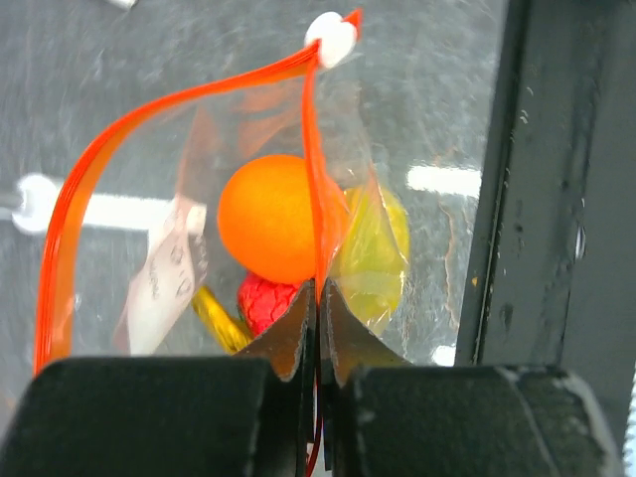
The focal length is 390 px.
Q: Please tell me the depth of the surface at (x=108, y=216) as seen from the camera. A rough figure will do.
A: roughly 40 cm
Q: What's the distance from my viewpoint to the surface at (x=168, y=163)? A rough figure will do.
A: roughly 40 cm
Q: which is nearer, the surface at (x=25, y=46) or the surface at (x=231, y=286)
A: the surface at (x=231, y=286)
Q: Tell me how far into the scene the surface at (x=547, y=95) sits, measured from the camera. A rough figure will do.
A: roughly 33 cm
